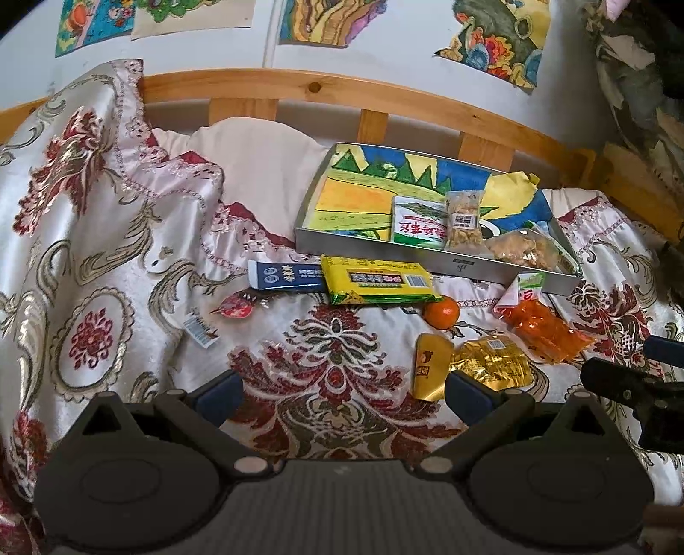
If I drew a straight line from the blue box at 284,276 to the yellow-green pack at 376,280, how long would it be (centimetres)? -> 8.1 centimetres
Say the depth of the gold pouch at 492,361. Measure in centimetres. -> 23.5 centimetres
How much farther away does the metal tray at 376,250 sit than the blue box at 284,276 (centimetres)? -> 4.8 centimetres
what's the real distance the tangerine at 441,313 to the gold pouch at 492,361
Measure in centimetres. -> 6.6 centimetres
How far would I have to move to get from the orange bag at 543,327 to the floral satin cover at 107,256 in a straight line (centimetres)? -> 39.8 centimetres
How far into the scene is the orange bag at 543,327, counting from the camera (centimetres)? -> 26.8 centimetres
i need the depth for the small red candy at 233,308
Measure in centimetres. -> 23.8 centimetres
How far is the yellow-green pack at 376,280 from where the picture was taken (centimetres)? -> 27.5 centimetres
